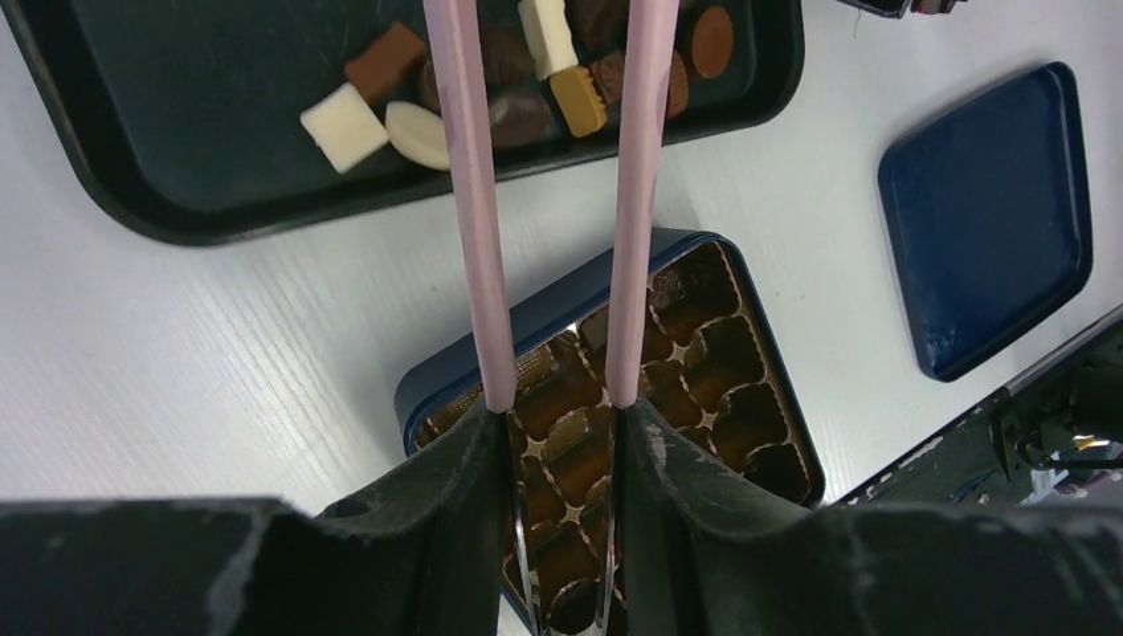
If the image were rotated by two quarter turns, would the black tray at (180, 80) sit on the right or left?
(a) left
(b) right
Answer: (b)
With x increasing rightward, is the step dx from the image centre to the black tray at (180, 80) positive?
(a) yes
(b) no
Answer: (b)
